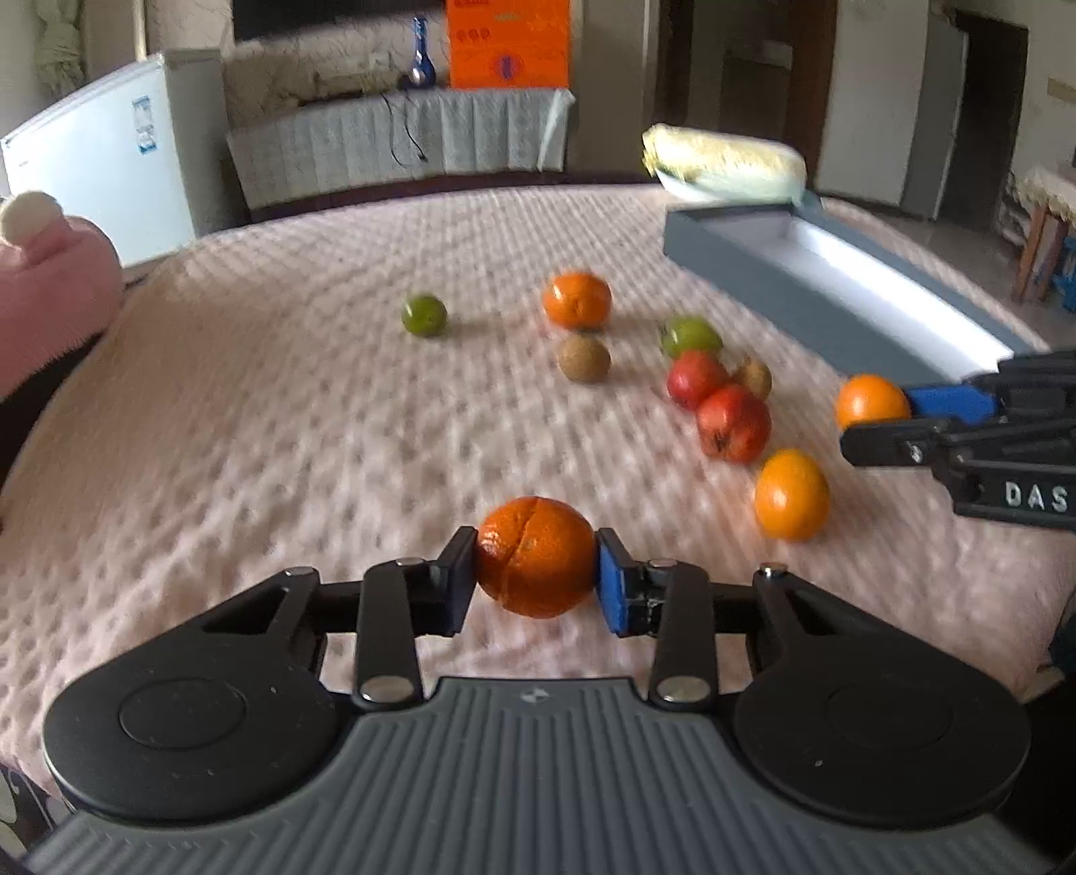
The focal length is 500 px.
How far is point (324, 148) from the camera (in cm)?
146.3
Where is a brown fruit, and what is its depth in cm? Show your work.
Position in the image: (584, 359)
Opposite edges: (557, 358), (610, 358)
Apparent size = 610 − 557 = 53 px
Real size ≈ 2.8 cm
Depth = focal length × real size ÷ apparent size = 500 × 2.8 ÷ 53 = 26.4 cm
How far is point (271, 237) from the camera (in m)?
0.455
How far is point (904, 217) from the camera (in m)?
2.508
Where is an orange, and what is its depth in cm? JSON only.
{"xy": [536, 563], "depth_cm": 13.2}
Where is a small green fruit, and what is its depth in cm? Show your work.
Position in the image: (424, 314)
Opposite edges: (401, 316), (447, 316)
Apparent size = 447 − 401 = 46 px
Real size ≈ 2.7 cm
Depth = focal length × real size ÷ apparent size = 500 × 2.7 ÷ 46 = 29.3 cm
